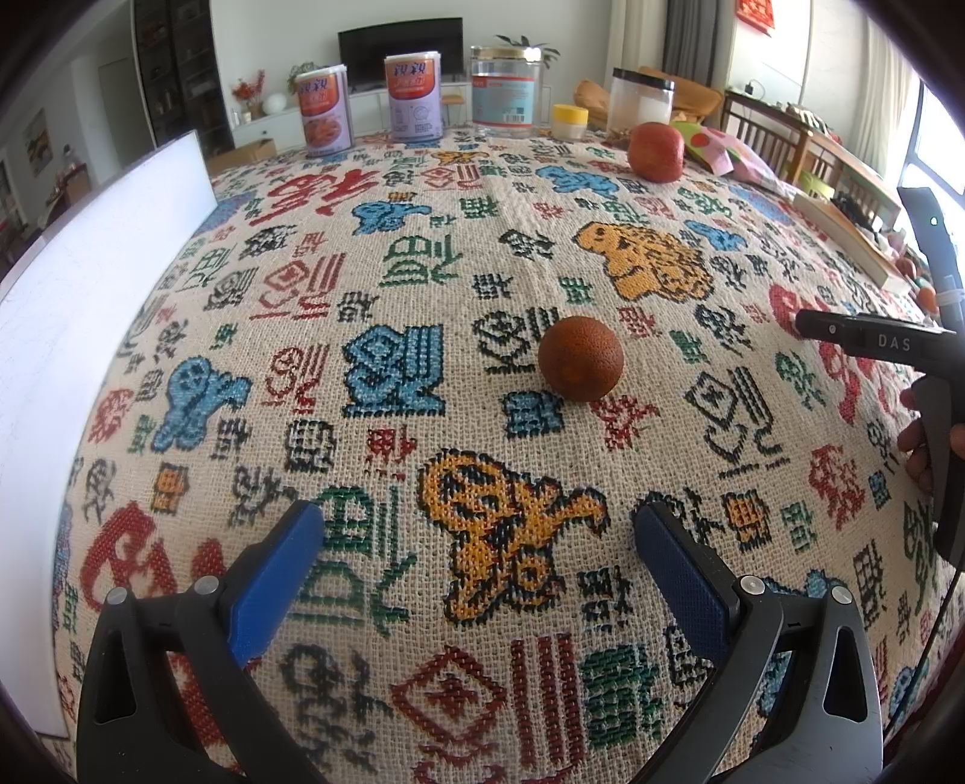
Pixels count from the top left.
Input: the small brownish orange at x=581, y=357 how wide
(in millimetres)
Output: 31 mm.
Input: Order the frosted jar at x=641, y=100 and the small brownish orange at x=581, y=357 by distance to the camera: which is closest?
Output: The small brownish orange.
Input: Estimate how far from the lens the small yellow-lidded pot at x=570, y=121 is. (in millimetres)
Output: 361 mm.
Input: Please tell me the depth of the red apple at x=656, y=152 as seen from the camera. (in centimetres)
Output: 26.8 cm.
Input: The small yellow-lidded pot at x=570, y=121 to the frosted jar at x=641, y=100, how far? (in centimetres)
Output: 10.4 cm.
